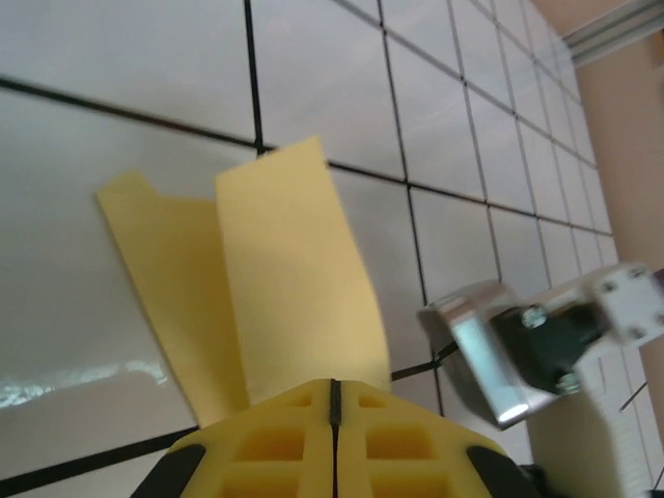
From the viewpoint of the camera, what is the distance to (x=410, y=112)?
25.1cm

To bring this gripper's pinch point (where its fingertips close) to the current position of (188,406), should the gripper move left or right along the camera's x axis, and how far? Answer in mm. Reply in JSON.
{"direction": "left", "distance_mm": 45}

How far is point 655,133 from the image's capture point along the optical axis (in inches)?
22.66

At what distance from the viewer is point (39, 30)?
0.116 metres

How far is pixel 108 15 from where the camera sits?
5.17 inches

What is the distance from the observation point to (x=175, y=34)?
0.147 m

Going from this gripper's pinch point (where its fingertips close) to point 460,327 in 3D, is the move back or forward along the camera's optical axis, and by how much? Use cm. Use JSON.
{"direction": "forward", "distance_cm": 3.1}

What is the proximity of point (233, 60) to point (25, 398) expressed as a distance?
0.134m

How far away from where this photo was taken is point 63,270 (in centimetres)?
10.9

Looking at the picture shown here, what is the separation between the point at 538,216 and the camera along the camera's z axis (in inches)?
14.85

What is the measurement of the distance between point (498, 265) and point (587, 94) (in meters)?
0.506

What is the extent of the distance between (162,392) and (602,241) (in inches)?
22.78

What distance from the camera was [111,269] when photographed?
11.7cm

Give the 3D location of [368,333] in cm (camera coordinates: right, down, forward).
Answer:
(1.1, 2.3, 11.4)

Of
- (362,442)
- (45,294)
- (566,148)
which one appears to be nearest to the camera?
(362,442)

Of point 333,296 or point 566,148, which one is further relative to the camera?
point 566,148

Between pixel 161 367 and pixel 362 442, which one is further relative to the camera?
pixel 161 367

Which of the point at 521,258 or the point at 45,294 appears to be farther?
the point at 521,258

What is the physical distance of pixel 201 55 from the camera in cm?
15.3

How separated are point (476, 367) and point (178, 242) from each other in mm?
100

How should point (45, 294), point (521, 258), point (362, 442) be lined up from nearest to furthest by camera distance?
point (362, 442), point (45, 294), point (521, 258)

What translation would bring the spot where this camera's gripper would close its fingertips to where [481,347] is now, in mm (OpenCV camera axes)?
(44, -6, 29)

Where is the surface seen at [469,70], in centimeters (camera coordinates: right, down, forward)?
(11.3, -14.8, 33.2)

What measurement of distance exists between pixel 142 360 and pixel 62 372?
0.065 ft

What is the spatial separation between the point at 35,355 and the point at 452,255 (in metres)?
0.214

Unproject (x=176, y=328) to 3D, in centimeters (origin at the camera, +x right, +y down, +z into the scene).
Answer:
(-4.7, 2.4, 12.6)

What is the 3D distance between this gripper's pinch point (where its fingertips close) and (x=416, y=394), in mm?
121
